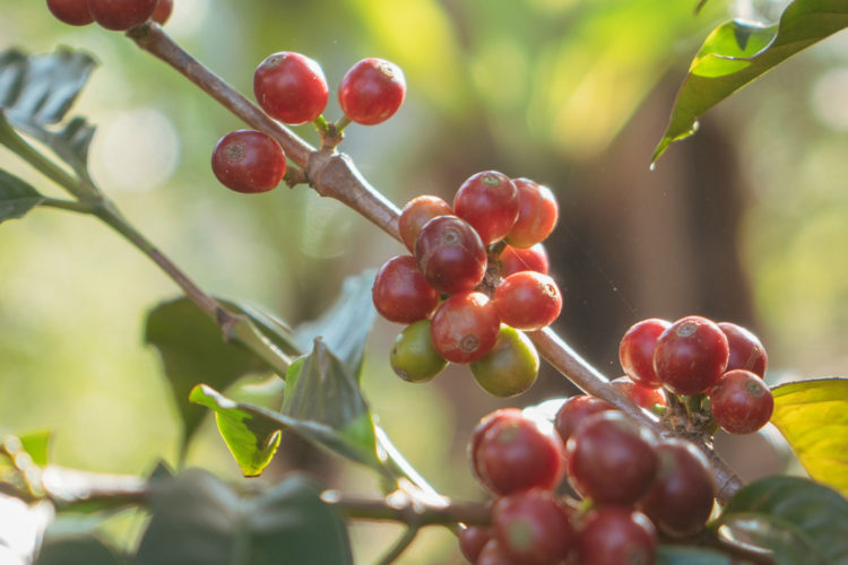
Looking at the cluster of coffee cherries at pixel (472, 281), how wide is it?

4.3 centimetres.

What length does the coffee cherry at pixel (680, 490) have?

1.5 centimetres.

between the coffee cherry at pixel (680, 490) and the cluster of coffee cherries at pixel (472, 281) which is further from camera

The cluster of coffee cherries.

